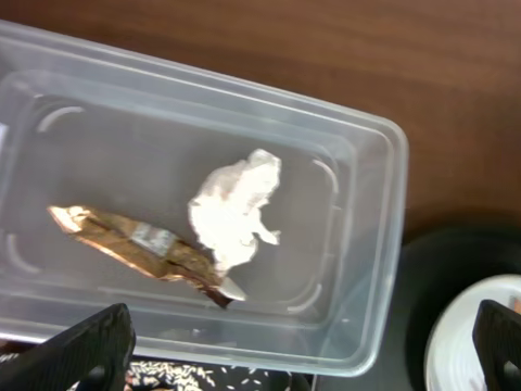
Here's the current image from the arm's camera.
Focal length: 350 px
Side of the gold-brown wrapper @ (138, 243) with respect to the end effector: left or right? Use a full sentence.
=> To center on the gold-brown wrapper @ (138, 243), the arm must translate left.
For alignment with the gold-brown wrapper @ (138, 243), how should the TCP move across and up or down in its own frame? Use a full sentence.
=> To center the gold-brown wrapper @ (138, 243) on the tool axis, the gripper moves 13.9cm to the left and 9.1cm down.
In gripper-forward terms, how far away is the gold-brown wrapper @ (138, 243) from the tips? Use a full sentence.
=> Projected onto the approach axis, the distance from the fingertips to the gold-brown wrapper @ (138, 243) comes to 17.3cm.
